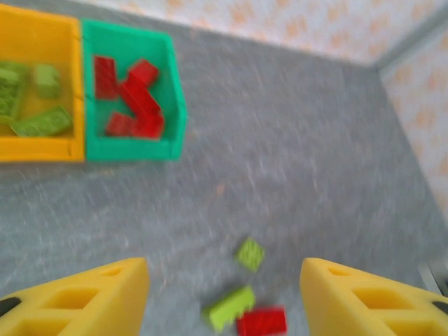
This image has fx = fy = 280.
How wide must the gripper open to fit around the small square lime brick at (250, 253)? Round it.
4 cm.
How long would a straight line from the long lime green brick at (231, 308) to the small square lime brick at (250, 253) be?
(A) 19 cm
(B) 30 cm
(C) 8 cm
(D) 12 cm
C
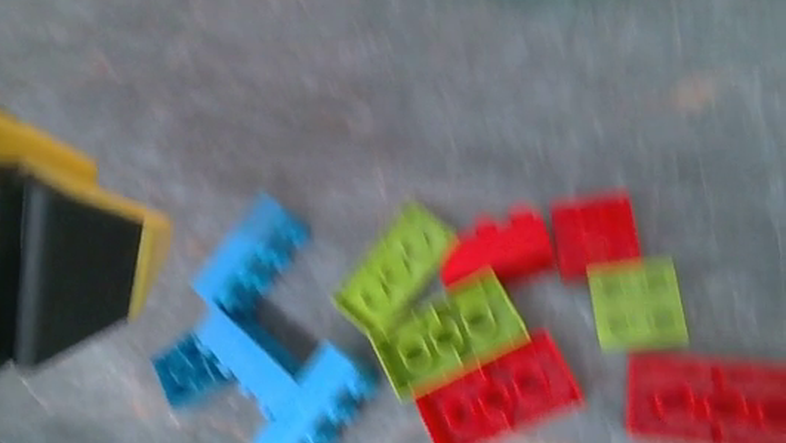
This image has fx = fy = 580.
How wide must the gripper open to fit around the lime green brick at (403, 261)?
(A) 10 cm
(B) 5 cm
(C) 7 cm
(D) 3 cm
D
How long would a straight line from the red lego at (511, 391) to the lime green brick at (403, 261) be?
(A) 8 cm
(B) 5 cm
A
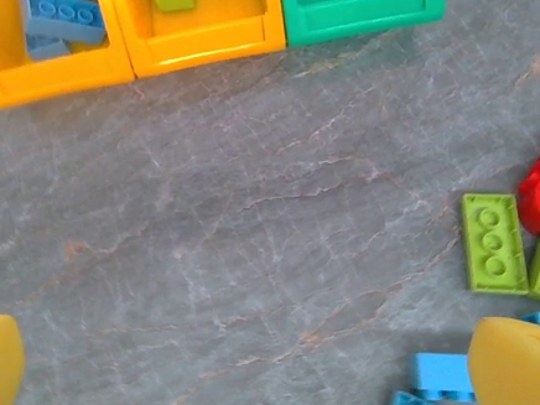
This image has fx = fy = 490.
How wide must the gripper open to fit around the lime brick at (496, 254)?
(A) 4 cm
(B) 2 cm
A
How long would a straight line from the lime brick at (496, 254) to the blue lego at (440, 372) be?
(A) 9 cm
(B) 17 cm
A
